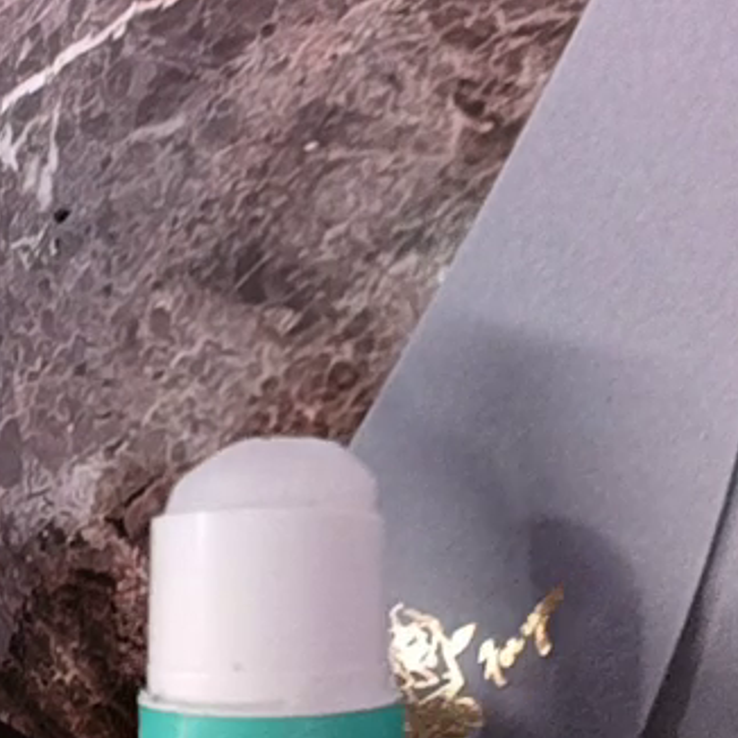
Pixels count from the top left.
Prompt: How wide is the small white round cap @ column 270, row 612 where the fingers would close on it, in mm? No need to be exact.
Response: Around 20 millimetres.

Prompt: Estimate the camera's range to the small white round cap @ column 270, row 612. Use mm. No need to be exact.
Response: Around 58 millimetres.

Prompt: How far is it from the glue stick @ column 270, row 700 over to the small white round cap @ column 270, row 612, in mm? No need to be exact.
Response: Around 7 millimetres.

